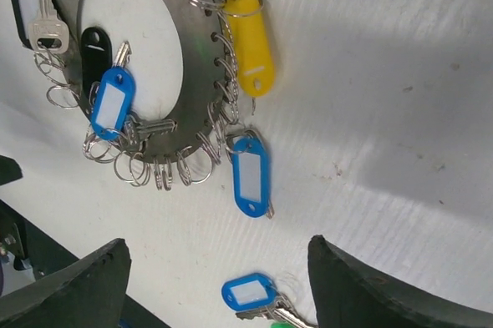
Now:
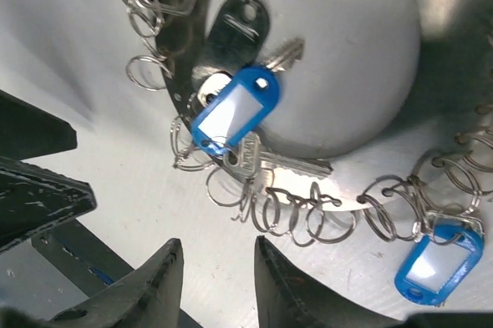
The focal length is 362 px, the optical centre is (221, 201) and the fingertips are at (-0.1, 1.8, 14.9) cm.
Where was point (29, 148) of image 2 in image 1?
out of view
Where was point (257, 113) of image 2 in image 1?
[124, 100]
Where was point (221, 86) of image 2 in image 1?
[97, 88]
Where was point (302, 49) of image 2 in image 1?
[129, 47]
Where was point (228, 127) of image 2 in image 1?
[112, 116]
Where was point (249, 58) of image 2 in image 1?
[107, 64]
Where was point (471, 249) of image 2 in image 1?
[258, 153]
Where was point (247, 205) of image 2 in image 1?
[145, 175]
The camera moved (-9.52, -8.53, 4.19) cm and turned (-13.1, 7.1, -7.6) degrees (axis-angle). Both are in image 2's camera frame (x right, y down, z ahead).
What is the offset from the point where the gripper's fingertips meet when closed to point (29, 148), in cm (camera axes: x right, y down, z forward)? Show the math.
Same point in image 1: out of view, so can't triangulate
Estimated depth ≈ 21.2 cm
Right of the camera = (x - centre x) × depth / focal length = (29 - 221) × 21.2 / 362 = -11.2 cm
Down from the camera = (y - centre y) × depth / focal length = (148 - 201) × 21.2 / 362 = -3.1 cm
From the fingertips = (right, down, depth) - fingertips = (-11.2, -3.1, 21.2) - (-0.1, 1.8, 14.9) = (-11.1, -4.9, 6.3) cm
Between the fingers? no
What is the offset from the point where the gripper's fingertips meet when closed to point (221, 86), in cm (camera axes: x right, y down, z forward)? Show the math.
Same point in image 1: (97, 88)
Lens distortion: small
Corrected for the turn = (97, 88) rotated by (13.1, -7.1, 7.6) degrees = (51, -43)
Disparity in x = 51 - 221 = -170 px
Pixels from centre = 51 - 221 = -170 px
Depth = (focal length × move right - pixels from centre × move ahead) / disparity = (362 × (-9.52) - (-170) × 4.19) / (-170) = (-3446.24 - (-712.3)) / (-170) = -2733.94 / (-170) = 16.1 cm
Right of the camera = (x - centre x) × depth / focal length = (221 - 221) × 16.1 / 362 = 0.0 cm
Down from the camera = (y - centre y) × depth / focal length = (86 - 201) × 16.1 / 362 = -5.1 cm
From the fingertips = (right, down, depth) - fingertips = (0.0, -5.1, 16.1) - (-0.1, 1.8, 14.9) = (0.1, -6.9, 1.2) cm
Between the fingers? no
